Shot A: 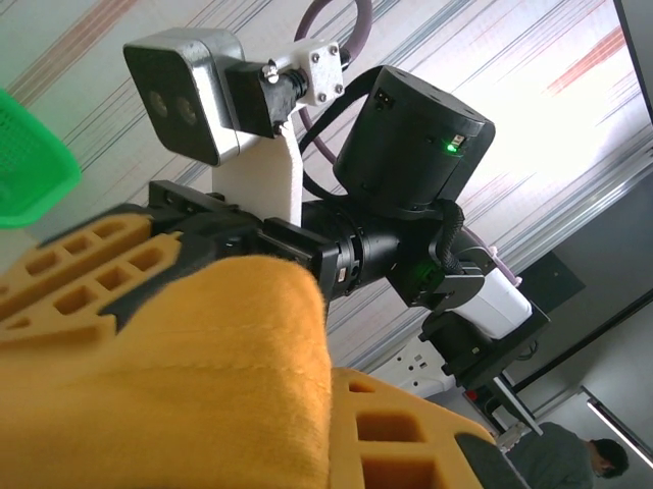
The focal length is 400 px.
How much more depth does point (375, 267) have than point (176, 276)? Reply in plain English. From the viewpoint, point (375, 267) is farther than point (176, 276) by approximately 10.1 cm.
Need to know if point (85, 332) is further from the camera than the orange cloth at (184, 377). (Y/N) Y
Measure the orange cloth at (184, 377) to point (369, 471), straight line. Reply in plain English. The 3D distance between the orange cloth at (184, 377) and point (369, 471) comes to 3.1 cm.
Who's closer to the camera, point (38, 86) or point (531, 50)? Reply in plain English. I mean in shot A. The nearer to the camera, of point (38, 86) and point (531, 50), is point (38, 86).
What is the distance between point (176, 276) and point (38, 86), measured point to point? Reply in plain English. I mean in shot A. Measured in 3D, the distance from point (176, 276) to point (38, 86) is 59.3 cm.
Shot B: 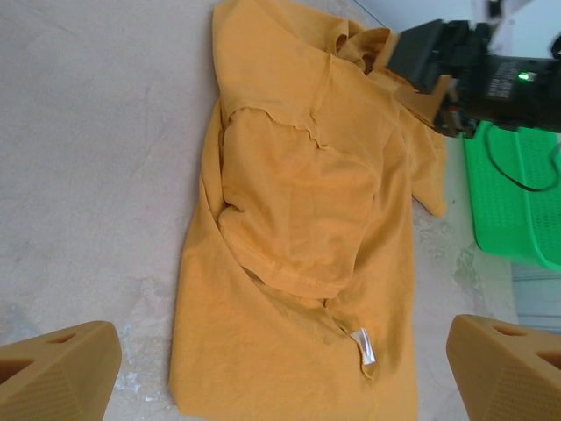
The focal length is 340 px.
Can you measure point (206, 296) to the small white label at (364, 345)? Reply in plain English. The distance separating point (206, 296) and the small white label at (364, 345) is roughly 16.5 cm.
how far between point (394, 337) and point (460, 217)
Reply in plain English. Measured point to point, point (394, 337) and point (460, 217) are 31.9 cm apart.
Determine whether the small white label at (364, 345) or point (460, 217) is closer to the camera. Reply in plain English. In the comparison between the small white label at (364, 345) and point (460, 217), the closer to the camera is the small white label at (364, 345).
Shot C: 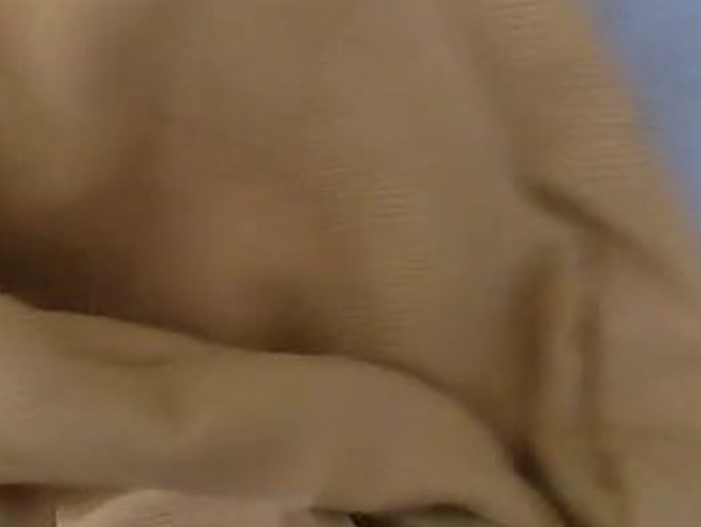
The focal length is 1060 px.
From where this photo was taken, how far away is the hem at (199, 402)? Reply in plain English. The picture puts the hem at (199, 402) at a depth of 8.4 cm.
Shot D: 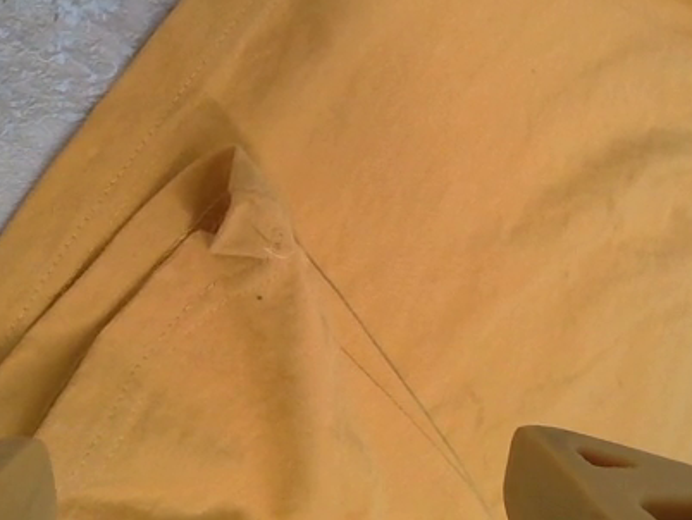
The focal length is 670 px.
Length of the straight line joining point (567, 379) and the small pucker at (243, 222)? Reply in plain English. Measured point to point, point (567, 379) and the small pucker at (243, 222) are 20.1 cm apart.
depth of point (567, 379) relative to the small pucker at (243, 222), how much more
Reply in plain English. The depth of point (567, 379) exceeds that of the small pucker at (243, 222) by 14.6 cm.
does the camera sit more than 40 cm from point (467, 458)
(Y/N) N
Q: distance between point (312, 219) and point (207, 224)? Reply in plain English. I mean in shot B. Straight-line distance, point (312, 219) to point (207, 224): 10.5 cm.
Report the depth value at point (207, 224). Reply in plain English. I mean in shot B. Looking through the camera, point (207, 224) is about 27.2 cm away.
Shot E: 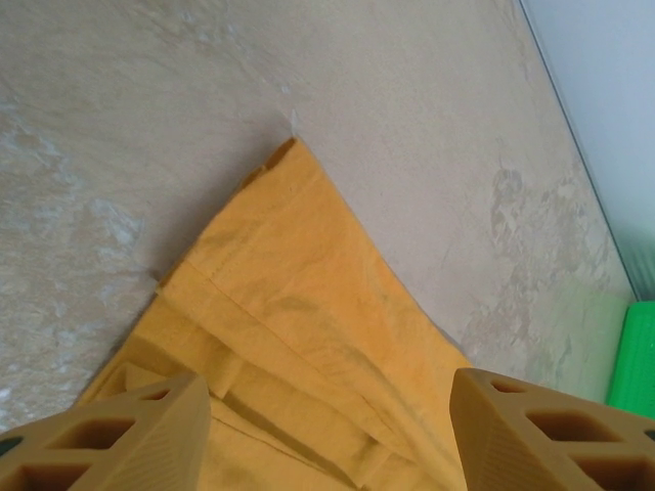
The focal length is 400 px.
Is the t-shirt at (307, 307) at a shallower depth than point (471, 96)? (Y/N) Y
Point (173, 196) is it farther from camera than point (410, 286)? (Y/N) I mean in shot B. N
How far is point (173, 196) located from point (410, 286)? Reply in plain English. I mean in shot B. Measured in 3D, the distance from point (173, 196) to point (410, 286) is 29.7 cm.
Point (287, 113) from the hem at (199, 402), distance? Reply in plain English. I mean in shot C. The 3D distance between point (287, 113) and the hem at (199, 402) comes to 2.4 cm.
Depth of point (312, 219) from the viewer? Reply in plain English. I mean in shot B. Point (312, 219) sits 32.8 cm from the camera.
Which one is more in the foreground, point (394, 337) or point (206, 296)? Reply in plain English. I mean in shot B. In the comparison between point (394, 337) and point (206, 296), the closer to the camera is point (206, 296).
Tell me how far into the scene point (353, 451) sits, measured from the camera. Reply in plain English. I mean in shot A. Point (353, 451) lies at roughly 5.9 cm from the camera.
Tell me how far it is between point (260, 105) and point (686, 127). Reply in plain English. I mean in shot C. From point (260, 105) to point (686, 127) it is 3.1 cm.
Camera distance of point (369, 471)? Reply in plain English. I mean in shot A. The depth at point (369, 471) is 5.8 cm.
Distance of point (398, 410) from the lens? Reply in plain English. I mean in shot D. From the lens, point (398, 410) is about 24.9 cm away.
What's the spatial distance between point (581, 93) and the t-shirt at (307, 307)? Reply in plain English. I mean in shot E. Straight-line distance, point (581, 93) to the t-shirt at (307, 307): 51.3 cm.
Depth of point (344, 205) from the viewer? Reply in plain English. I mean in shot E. The range from the camera to point (344, 205) is 21.4 cm.
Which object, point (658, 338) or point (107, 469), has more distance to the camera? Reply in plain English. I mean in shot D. Between point (658, 338) and point (107, 469), the one lying at greater depth is point (658, 338).
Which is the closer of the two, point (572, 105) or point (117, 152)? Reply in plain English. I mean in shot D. From the camera's viewpoint, the closer of point (572, 105) and point (117, 152) is point (117, 152).
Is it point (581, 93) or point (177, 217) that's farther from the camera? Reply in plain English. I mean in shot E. Of point (581, 93) and point (177, 217), the one with the larger depth is point (581, 93).
